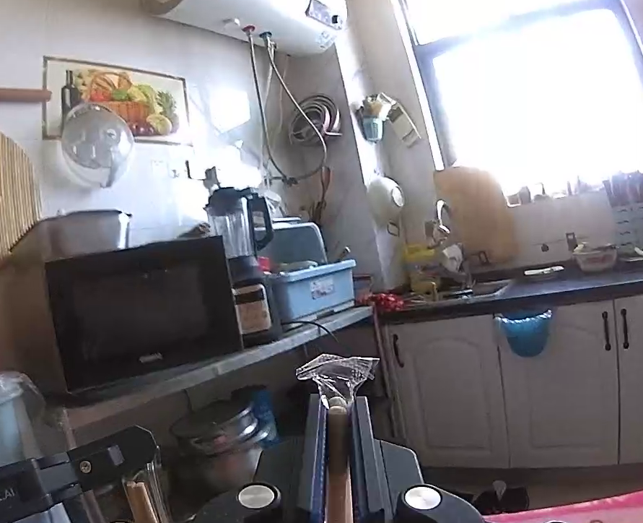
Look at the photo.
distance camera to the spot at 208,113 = 163.7 cm
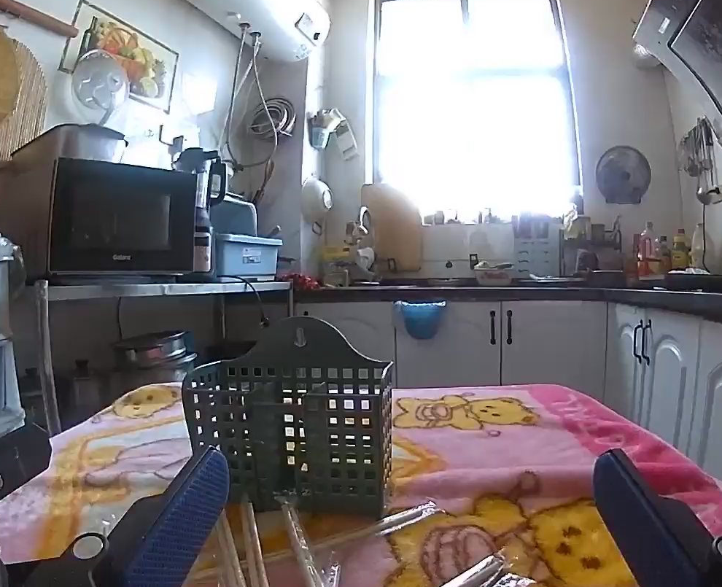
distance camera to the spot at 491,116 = 228.2 cm
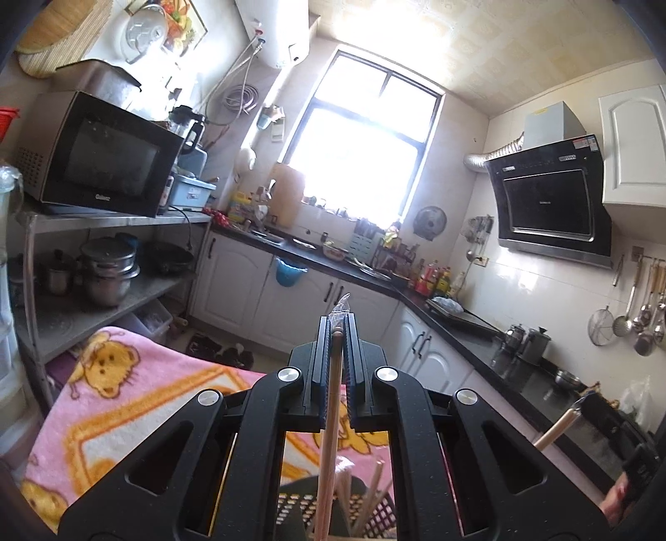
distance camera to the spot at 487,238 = 171.2 cm
